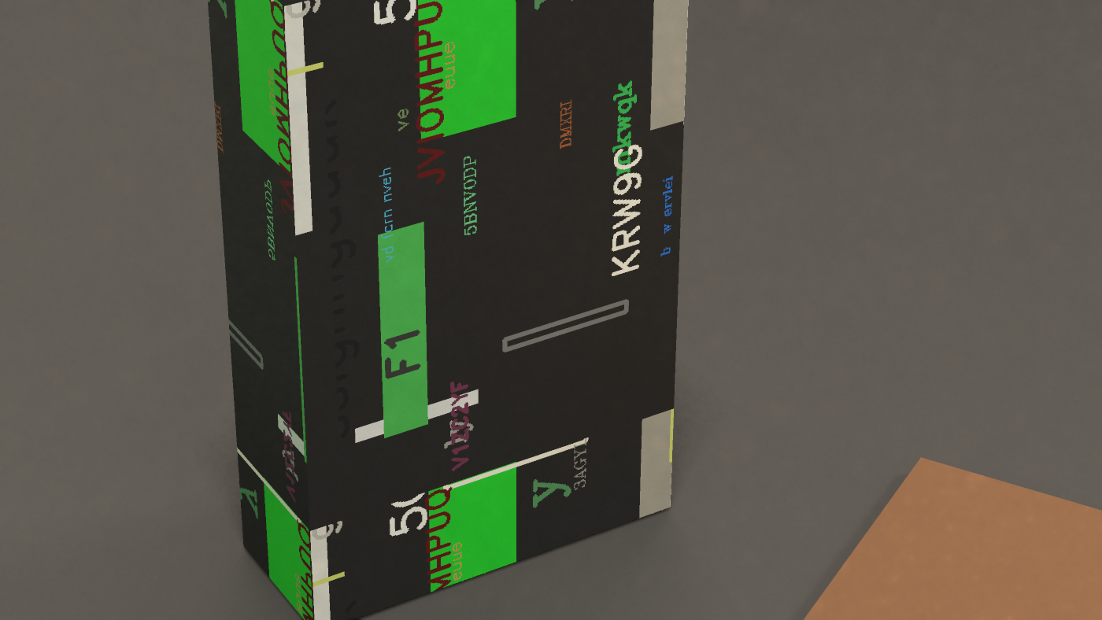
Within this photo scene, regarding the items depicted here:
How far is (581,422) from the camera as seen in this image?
2.088 feet

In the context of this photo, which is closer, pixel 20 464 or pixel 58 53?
pixel 20 464

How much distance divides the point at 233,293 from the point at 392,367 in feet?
0.132

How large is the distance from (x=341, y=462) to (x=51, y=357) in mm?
143

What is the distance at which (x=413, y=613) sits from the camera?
63.2 centimetres

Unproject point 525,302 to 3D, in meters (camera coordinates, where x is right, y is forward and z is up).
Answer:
(-0.006, 0.610, 0.002)

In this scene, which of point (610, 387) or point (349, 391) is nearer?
point (349, 391)

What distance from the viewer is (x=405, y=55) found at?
562 mm

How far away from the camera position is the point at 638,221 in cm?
61.7

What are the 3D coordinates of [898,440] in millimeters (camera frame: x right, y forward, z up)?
(85, 690, -32)

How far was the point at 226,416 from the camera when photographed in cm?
69.7

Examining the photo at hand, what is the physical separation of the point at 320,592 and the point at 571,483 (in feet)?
0.213

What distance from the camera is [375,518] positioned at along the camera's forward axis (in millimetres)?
617

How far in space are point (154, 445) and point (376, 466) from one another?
9.6 centimetres

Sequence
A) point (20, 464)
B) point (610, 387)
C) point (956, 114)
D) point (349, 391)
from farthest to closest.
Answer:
point (956, 114) → point (20, 464) → point (610, 387) → point (349, 391)

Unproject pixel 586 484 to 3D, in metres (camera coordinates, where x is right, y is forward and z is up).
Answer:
(0.008, 0.647, -0.040)

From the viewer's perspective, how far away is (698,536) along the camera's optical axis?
0.656m

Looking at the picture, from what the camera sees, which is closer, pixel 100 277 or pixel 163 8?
pixel 100 277

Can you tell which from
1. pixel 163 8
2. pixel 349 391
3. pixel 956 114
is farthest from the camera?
pixel 163 8

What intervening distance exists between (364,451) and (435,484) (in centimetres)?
2.3

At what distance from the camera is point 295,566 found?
2.046ft

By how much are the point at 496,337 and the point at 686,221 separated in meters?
0.178

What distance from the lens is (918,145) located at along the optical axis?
817mm
